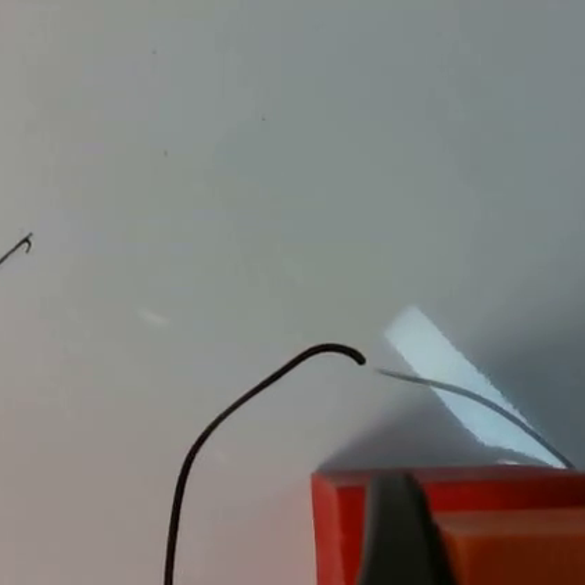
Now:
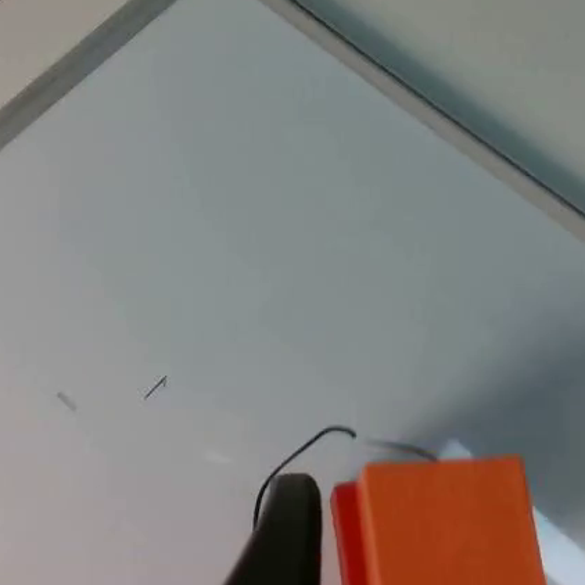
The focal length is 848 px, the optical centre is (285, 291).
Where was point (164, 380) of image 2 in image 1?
[26, 241]
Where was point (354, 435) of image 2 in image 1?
[360, 361]
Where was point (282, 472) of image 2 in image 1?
[231, 416]
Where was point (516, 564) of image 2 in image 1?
out of view
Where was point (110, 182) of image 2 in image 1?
out of view
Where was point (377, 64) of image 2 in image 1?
out of view
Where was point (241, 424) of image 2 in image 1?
[166, 330]
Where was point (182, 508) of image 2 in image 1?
[51, 468]
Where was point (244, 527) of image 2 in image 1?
[159, 508]
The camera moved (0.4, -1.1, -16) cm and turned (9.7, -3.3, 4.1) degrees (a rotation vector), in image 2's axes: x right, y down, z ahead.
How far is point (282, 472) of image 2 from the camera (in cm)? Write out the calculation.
Same point in image 1: (231, 416)
Lens distortion: small
With the camera's turn undone = (231, 416) rotated by (-9.7, 3.3, -4.1) degrees = (293, 569)
Shift in y = 569 − 472 = 97 px
Pixels from centre = 569 − 291 = 278 px
Depth = (focal length × move down − pixels from centre × move ahead) / shift = (848 × (-1.1) − 278 × (-16)) / 97 = (-932.8 − (-4448)) / 97 = 3515.2 / 97 = 36.2 cm
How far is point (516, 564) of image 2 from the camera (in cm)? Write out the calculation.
Same point in image 1: out of view, so can't triangulate
Estimated depth ≈ 25.0 cm
